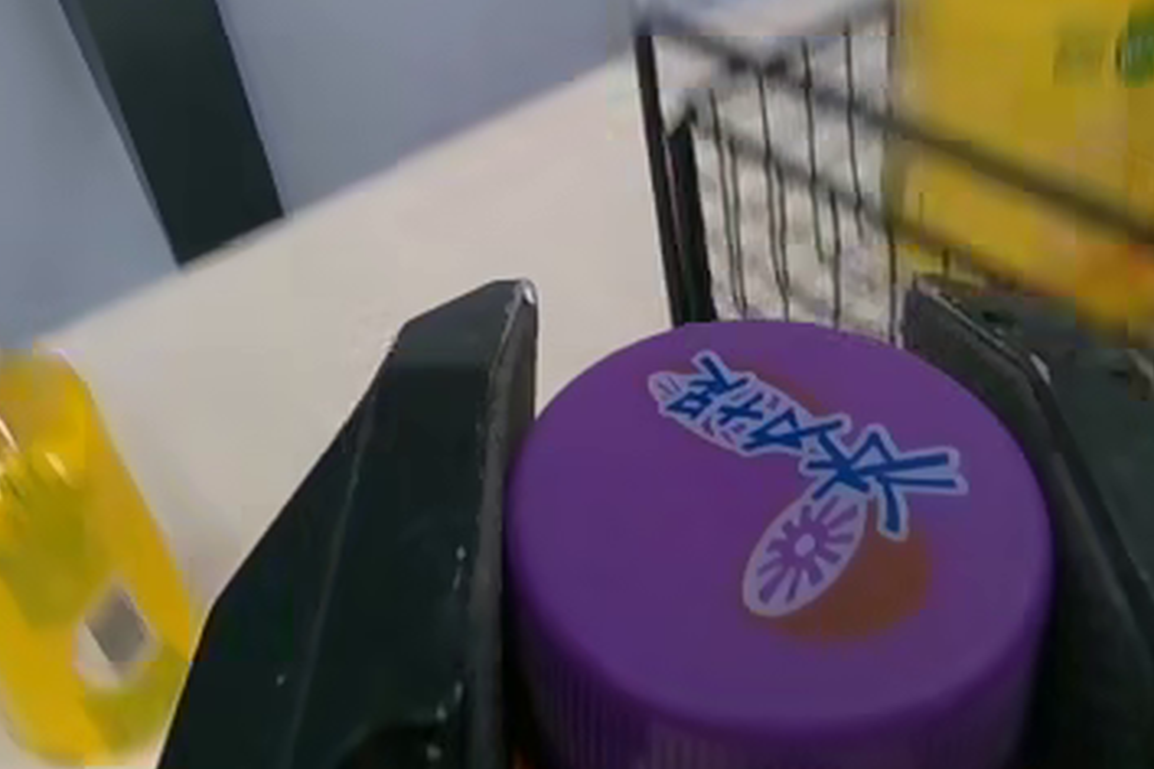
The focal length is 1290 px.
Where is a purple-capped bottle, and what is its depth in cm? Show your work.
Position in the image: (777, 532)
Endpoints: (516, 640), (1038, 640)
Size in pixels = 1038 - 516 = 522 px
Real size: about 2.6 cm
Depth = focal length * real size / size in pixels = 1290 * 2.6 / 522 = 6.4 cm
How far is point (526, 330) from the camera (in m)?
0.088
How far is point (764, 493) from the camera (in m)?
0.071
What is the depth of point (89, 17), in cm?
65.5
